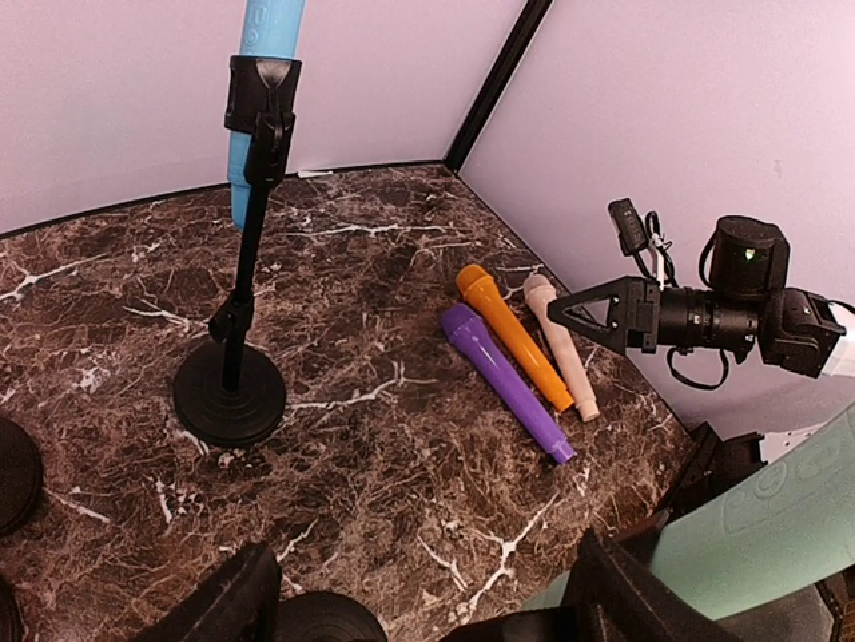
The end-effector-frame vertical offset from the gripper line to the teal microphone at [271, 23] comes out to 15.4 centimetres up.
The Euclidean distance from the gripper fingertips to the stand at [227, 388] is 35.2 centimetres.
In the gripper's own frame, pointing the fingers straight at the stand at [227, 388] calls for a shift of 17.8 centimetres left and 12.9 centimetres down.
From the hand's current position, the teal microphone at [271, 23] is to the left.
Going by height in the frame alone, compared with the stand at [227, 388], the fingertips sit lower.
